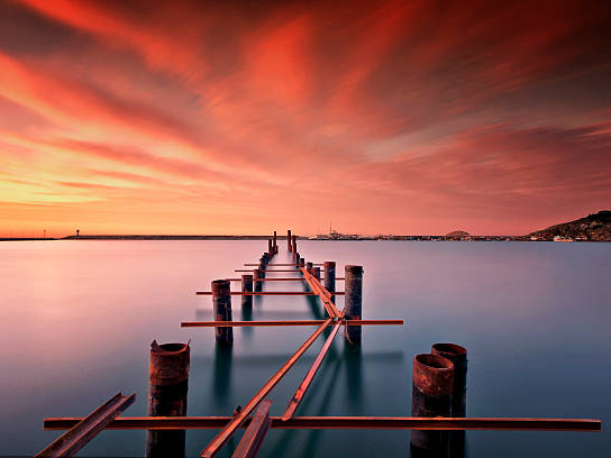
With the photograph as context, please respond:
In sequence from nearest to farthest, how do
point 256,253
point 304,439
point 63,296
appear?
point 304,439, point 63,296, point 256,253

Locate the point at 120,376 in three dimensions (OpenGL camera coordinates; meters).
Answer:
(-4.69, -3.77, -7.60)

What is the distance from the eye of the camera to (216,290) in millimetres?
8424

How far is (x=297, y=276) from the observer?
2581 centimetres

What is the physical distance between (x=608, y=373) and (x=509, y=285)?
55.1ft

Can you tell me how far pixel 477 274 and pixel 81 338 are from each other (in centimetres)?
3168

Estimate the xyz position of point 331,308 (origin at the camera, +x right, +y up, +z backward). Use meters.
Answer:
(0.78, -2.38, -9.10)

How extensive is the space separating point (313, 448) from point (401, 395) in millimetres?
2817

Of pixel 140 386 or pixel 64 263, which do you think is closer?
pixel 140 386

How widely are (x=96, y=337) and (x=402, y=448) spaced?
10.6 meters

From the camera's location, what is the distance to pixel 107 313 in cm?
1373

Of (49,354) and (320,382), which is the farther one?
(49,354)

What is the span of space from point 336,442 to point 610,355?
10.4 m

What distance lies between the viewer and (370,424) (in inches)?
138

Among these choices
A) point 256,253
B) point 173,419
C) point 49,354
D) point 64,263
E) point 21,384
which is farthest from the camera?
point 256,253

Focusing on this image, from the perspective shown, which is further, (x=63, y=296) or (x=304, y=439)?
(x=63, y=296)

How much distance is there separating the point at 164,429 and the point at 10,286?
1017 inches

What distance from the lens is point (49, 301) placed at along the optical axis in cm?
1646

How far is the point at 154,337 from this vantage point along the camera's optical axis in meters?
10.6

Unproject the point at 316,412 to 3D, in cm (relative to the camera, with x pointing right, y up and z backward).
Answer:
(20, -357, -591)

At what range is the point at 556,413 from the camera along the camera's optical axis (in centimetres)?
620

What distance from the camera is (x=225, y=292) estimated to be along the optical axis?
845 cm

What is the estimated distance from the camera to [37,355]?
8.80 m
